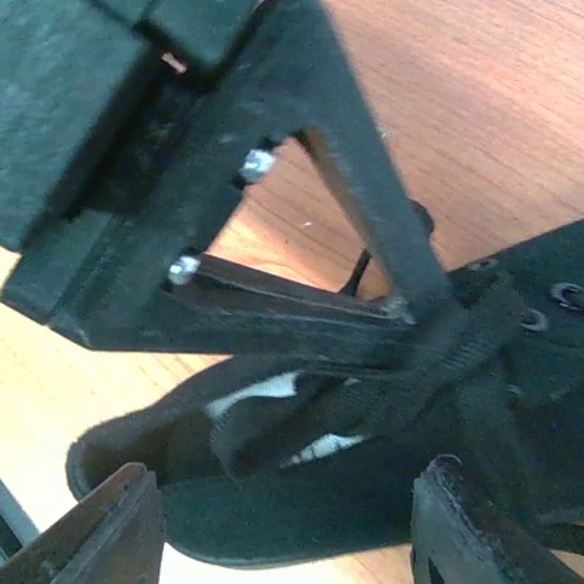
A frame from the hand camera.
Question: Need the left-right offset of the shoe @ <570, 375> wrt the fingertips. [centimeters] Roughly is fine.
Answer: 7 centimeters to the right

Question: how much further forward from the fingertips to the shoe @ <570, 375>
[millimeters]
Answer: 46 millimeters

